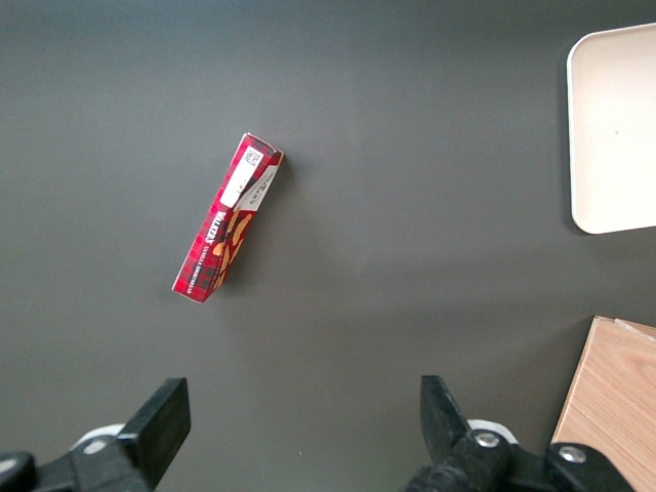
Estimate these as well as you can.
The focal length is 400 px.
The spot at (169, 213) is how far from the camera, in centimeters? 56.3 centimeters
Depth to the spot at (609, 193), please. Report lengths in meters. 0.559 meters
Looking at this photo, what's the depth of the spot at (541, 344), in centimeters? 59.4 centimeters
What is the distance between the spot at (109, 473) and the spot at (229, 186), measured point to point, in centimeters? 38.8 centimeters
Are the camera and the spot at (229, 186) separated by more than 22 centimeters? yes
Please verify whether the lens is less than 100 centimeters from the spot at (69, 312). yes
